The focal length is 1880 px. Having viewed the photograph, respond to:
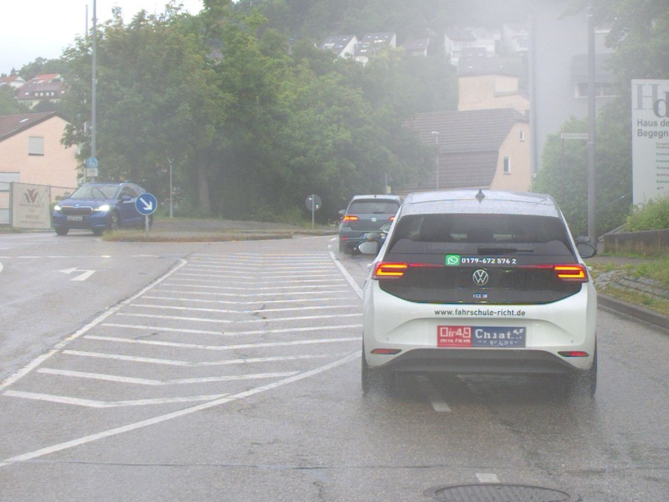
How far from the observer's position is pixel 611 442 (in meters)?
13.2

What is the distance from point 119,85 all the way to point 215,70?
3.60m

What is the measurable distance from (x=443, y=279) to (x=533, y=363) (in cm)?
87

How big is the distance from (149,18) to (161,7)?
3.03 feet

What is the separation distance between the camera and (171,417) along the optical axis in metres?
12.8

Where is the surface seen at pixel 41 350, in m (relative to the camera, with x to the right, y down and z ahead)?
(-2.74, 0.93, 17.73)

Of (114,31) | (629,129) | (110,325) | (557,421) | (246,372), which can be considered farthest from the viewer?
(114,31)

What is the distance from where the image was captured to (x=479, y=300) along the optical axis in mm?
13210

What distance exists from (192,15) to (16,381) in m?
58.9

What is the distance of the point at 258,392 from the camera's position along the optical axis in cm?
1438

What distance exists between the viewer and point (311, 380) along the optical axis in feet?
49.9

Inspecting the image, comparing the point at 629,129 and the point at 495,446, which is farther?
the point at 629,129

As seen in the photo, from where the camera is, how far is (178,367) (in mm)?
15983

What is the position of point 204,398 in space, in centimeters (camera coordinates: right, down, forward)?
(-94, 106, 1371)

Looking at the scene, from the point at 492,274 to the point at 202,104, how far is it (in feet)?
185

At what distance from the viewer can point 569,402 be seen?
44.5 ft

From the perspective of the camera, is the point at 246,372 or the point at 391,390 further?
the point at 246,372

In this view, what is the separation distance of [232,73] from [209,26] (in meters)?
2.22

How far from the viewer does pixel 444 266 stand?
13295 millimetres

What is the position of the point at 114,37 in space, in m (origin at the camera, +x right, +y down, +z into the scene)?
(-8.22, -7.94, 70.48)

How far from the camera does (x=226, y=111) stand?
7084 cm

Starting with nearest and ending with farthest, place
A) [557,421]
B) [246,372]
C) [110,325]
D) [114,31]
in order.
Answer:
[557,421]
[246,372]
[110,325]
[114,31]

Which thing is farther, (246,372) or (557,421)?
(246,372)
